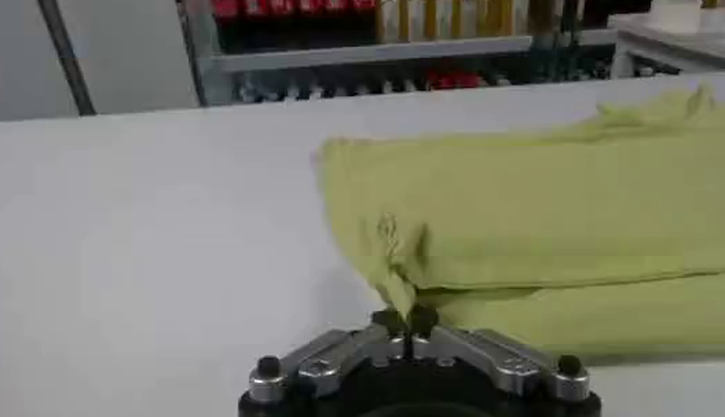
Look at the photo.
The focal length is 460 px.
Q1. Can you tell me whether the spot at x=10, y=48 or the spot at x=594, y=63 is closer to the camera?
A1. The spot at x=594, y=63

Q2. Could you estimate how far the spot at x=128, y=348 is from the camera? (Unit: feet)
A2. 0.8 feet

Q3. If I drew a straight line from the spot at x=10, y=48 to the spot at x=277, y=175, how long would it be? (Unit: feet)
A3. 6.4 feet

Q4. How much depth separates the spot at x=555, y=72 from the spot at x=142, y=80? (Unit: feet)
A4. 2.0 feet

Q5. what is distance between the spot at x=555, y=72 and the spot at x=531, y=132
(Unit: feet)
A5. 3.1 feet

